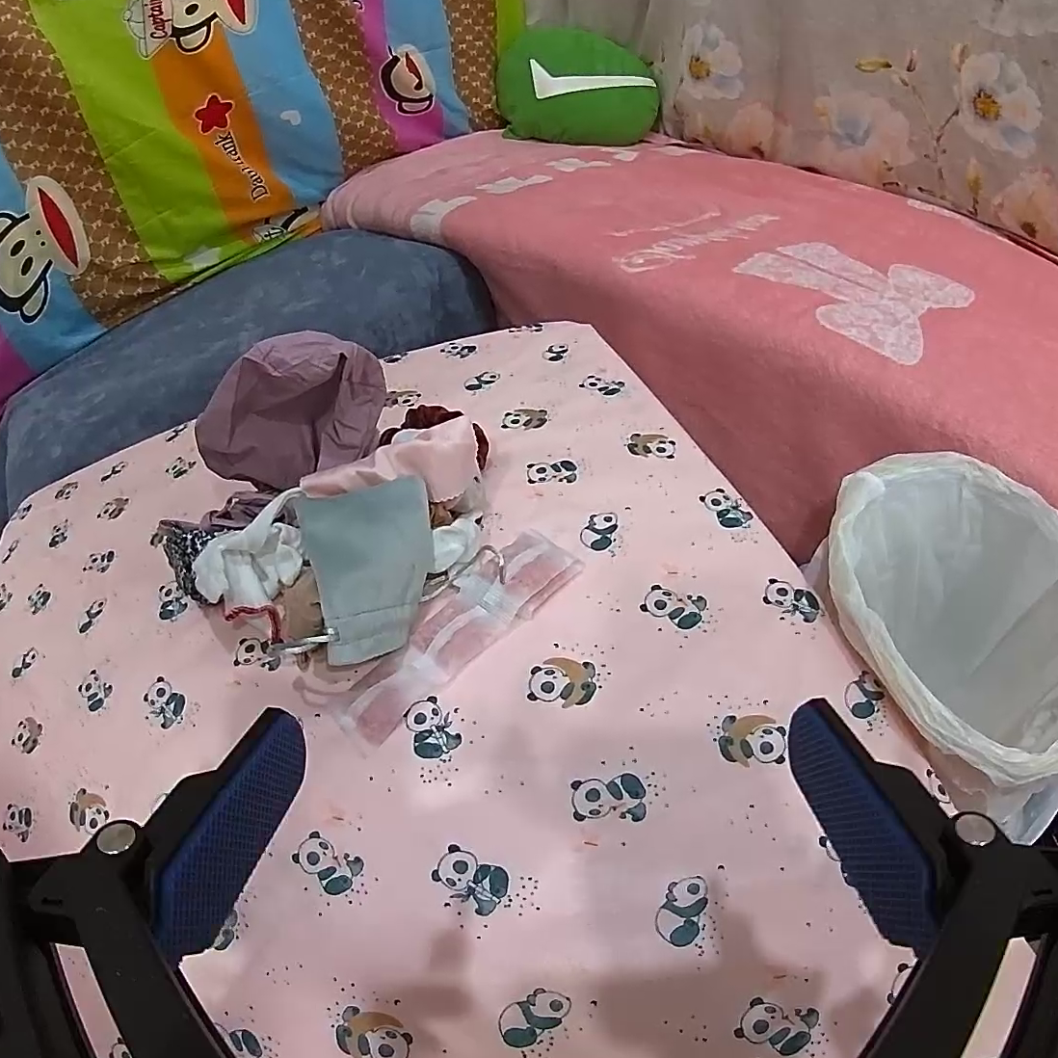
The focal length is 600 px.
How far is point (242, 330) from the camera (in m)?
0.674
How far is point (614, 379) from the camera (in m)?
0.486
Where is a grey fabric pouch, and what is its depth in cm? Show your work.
Pixel: (366, 539)
Endpoints: (358, 490), (388, 652)
Apparent size = √((388 − 358)² + (652 − 490)²) = 165 px
True size ≈ 8.6 cm
Distance = focal length × true size ÷ apparent size = 600 × 8.6 ÷ 165 = 31.3 cm
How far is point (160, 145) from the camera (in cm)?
61.1
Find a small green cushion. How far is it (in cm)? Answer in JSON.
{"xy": [553, 95], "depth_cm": 97.9}
